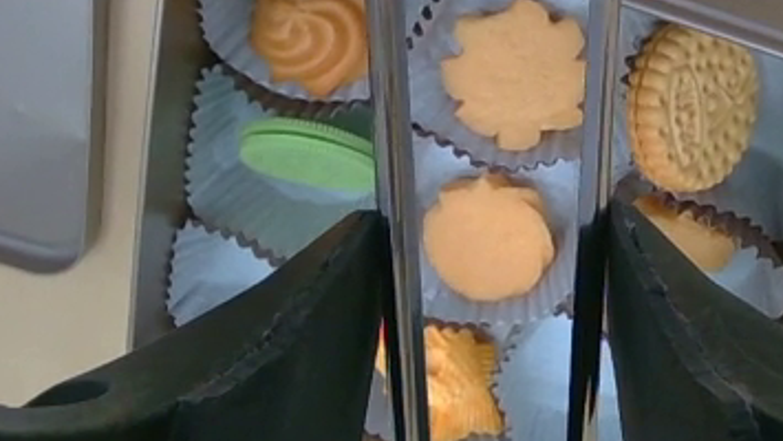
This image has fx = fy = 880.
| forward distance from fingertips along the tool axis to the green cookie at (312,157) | 2.9in. |
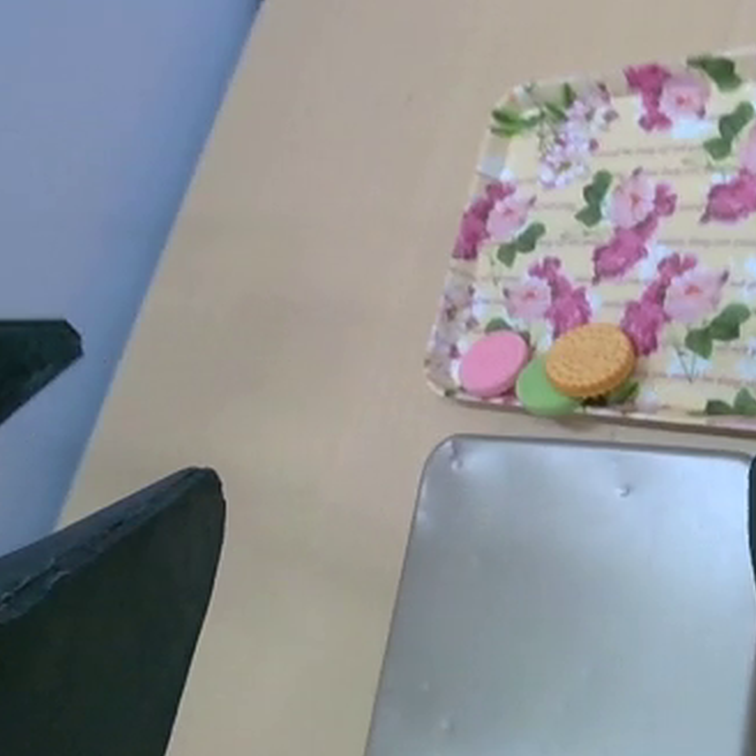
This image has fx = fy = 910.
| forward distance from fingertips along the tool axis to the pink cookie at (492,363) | 10.1in. |
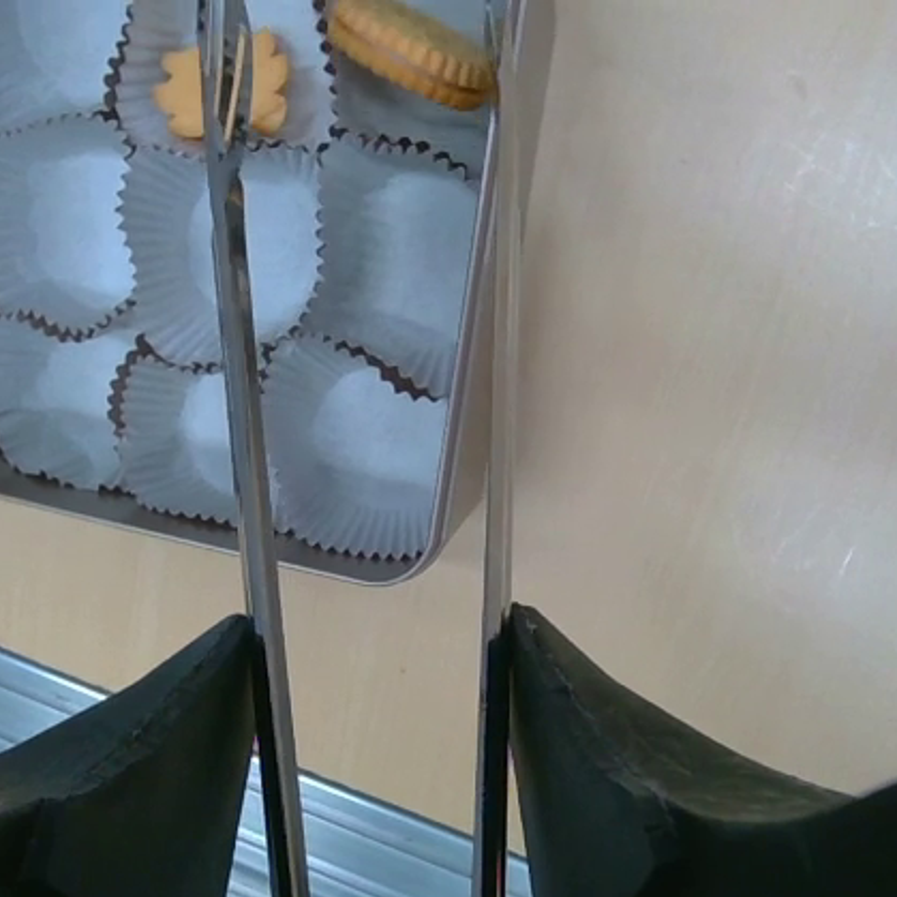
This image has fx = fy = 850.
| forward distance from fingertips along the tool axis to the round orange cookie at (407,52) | 6.2in. |
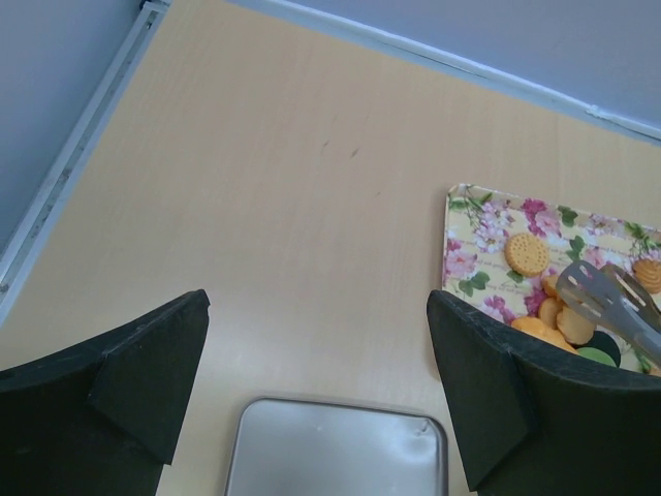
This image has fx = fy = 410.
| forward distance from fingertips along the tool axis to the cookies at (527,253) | 7.4in. |
